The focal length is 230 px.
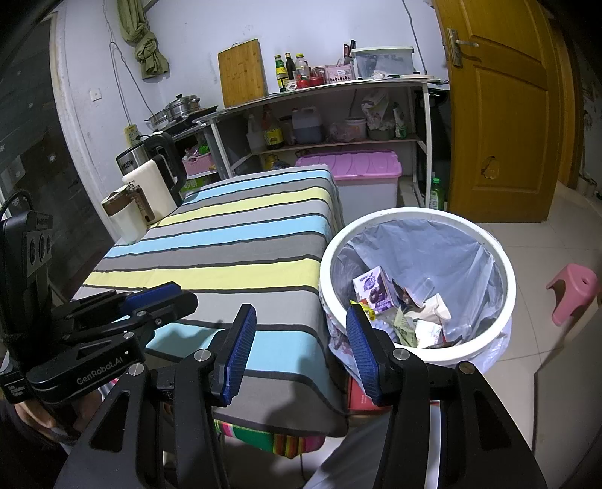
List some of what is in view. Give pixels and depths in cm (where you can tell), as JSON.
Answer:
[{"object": "pink stool", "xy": [572, 290]}, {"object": "yellow door", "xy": [504, 113]}, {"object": "purple carton", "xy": [373, 290], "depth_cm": 31.8}, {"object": "cream jug", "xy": [124, 218], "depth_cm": 43.8}, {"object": "white trash bin", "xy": [506, 263]}, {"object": "pink-lidded storage box", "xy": [354, 166], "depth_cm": 101.1}]

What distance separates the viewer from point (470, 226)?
261mm

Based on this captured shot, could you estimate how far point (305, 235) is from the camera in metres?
0.33

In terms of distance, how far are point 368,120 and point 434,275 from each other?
103.9 cm

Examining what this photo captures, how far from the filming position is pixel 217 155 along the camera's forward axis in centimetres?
108.6

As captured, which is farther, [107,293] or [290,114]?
[290,114]

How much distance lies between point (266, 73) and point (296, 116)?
391 mm

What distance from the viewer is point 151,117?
3.970 ft

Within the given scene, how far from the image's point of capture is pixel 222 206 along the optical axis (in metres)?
0.49

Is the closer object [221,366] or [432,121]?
[221,366]

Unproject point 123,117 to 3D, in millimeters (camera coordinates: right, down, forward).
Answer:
(-1201, -925, 1028)

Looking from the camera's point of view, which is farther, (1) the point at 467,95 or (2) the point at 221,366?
(1) the point at 467,95

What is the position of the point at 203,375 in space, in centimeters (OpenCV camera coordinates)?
(-3.3, 4.3, 6.8)

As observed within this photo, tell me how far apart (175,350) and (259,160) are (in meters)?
1.42

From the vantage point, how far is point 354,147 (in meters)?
1.20

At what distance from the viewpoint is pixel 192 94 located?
1273mm

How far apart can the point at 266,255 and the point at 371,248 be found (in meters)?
0.16

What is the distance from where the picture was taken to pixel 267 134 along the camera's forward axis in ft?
4.04
